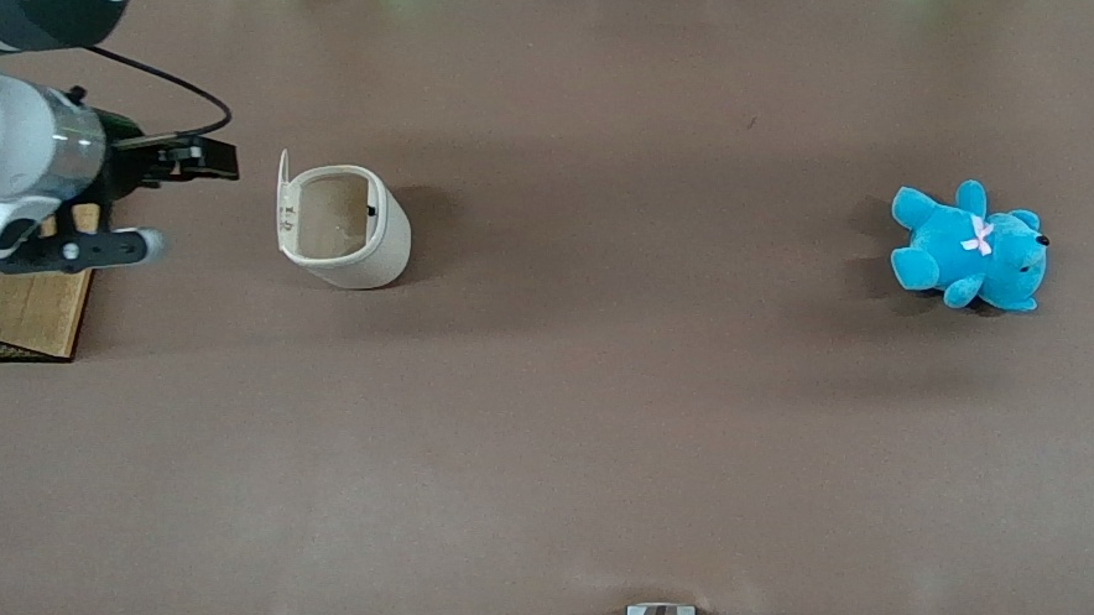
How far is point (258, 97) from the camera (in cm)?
122.9
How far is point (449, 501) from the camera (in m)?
1.02
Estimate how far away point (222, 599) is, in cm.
98.3
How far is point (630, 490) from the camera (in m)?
1.02
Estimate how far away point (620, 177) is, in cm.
116.6
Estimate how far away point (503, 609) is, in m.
0.97
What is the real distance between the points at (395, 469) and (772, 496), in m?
0.48
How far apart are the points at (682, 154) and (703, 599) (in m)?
0.59
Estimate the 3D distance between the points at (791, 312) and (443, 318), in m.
0.47
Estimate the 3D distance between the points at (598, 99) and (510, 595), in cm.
68.0
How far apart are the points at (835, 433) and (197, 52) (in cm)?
109.6
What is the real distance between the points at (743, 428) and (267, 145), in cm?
79.5
